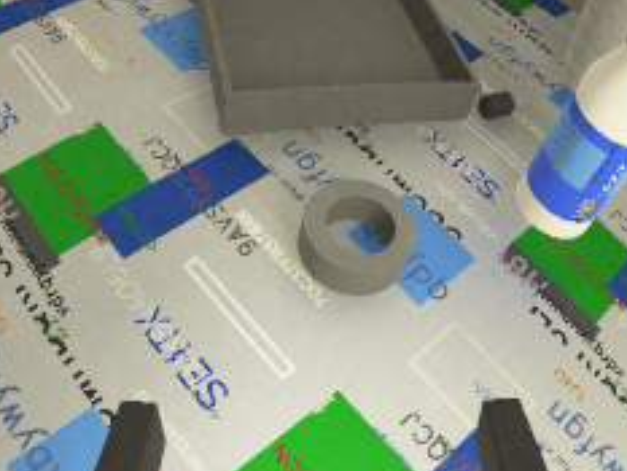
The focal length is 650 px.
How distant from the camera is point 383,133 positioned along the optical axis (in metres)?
0.35

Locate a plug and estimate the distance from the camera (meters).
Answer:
(499, 103), 0.364 meters

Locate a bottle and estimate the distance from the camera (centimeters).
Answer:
(606, 127), 26.7 centimeters

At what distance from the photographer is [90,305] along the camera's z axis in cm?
26.6

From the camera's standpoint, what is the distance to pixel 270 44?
37.4 cm

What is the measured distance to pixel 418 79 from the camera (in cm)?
37.8

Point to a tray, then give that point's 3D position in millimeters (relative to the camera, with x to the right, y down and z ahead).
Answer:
(318,25), at (3, -131, 392)

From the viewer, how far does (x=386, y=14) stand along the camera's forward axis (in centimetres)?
41.1
